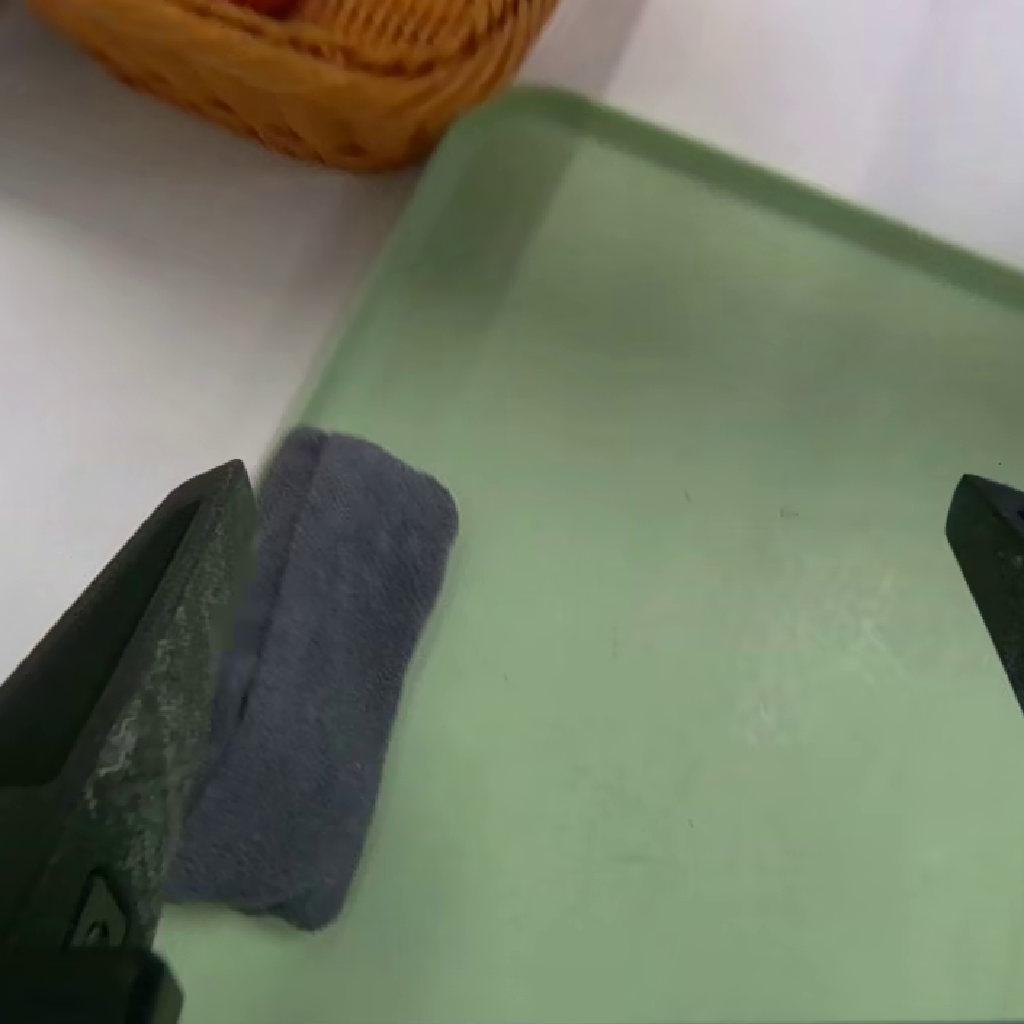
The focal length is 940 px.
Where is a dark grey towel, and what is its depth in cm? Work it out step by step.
Location: (358, 517)
Opposite edges: (262, 912), (374, 444)
Size in pixels = √((374 - 262)² + (912 - 444)²) = 481 px
True size ≈ 11.8 cm
Depth = focal length × true size / size in pixels = 940 × 11.8 / 481 = 23.1 cm
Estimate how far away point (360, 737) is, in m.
0.23
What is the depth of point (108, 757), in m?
0.08
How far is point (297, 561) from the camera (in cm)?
22.4
